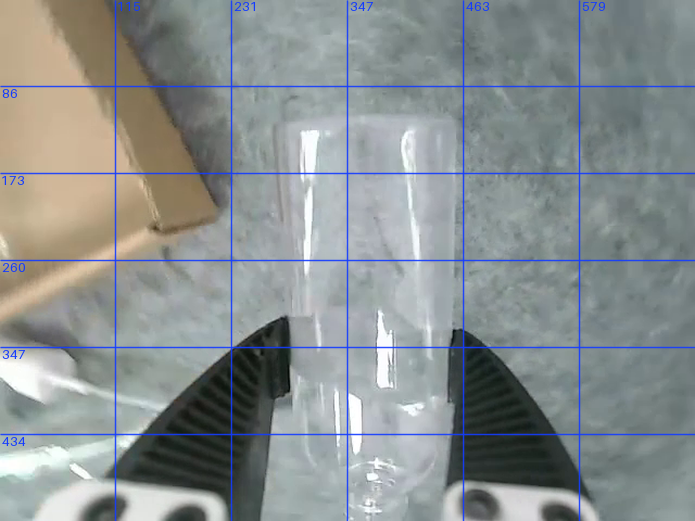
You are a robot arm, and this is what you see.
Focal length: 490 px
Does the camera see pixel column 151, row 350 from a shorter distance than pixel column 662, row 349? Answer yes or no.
no
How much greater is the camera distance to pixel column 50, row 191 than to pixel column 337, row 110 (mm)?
32 millimeters
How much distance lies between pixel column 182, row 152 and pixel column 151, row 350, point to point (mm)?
95 millimeters
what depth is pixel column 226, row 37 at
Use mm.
210 millimeters
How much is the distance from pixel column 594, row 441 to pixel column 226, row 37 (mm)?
234 millimeters
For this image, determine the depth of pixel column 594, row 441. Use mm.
210 millimeters
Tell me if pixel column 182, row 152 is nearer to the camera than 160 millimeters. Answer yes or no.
no
